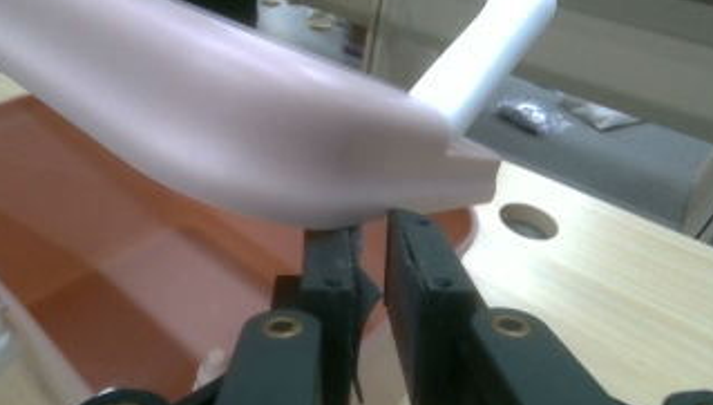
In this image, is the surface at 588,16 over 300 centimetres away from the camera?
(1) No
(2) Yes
(1)
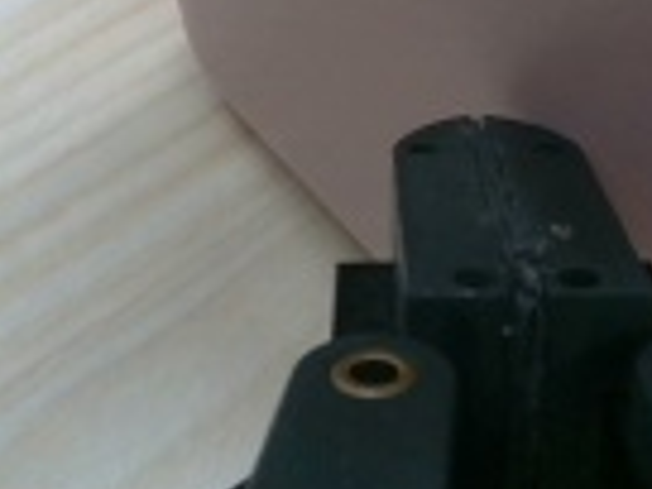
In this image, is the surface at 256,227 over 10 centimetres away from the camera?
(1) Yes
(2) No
(1)
